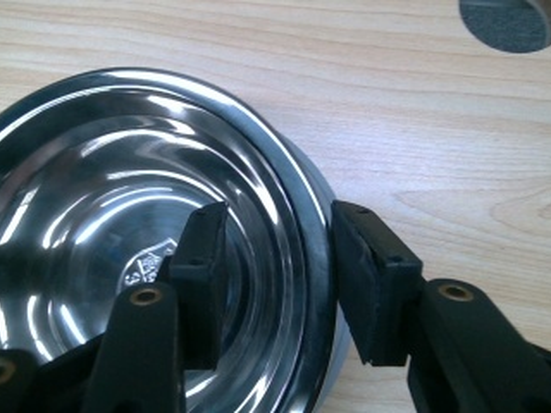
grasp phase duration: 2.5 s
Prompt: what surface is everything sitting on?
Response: light wood-grain tabletop

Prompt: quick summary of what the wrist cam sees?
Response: Two black gripper fingers straddle the rim of a shiny metal bowl on a light wood-grain surface.

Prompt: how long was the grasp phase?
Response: The grasp phase lasted 2.5 s.

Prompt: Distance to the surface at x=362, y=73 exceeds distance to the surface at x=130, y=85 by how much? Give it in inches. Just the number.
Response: 2.9

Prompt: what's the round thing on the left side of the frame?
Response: a shiny metal bowl

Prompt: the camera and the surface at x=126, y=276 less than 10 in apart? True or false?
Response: true

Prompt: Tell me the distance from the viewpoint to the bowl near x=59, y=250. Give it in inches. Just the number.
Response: 5.5

